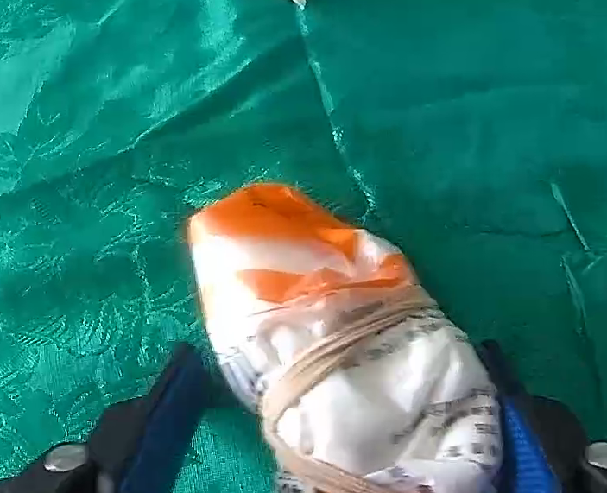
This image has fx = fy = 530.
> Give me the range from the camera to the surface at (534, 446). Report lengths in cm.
It's 7.7 centimetres away.
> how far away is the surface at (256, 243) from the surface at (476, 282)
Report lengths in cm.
It's about 6.0 centimetres.
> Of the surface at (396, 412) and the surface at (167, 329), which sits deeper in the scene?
I'd go with the surface at (167, 329).
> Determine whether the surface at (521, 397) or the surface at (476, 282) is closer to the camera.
Closer: the surface at (521, 397)
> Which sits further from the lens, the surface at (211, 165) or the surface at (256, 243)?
The farther one is the surface at (211, 165).
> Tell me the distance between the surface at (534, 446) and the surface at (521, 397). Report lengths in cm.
Around 1.4 centimetres.
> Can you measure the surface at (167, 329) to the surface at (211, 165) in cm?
4.9 centimetres or so.
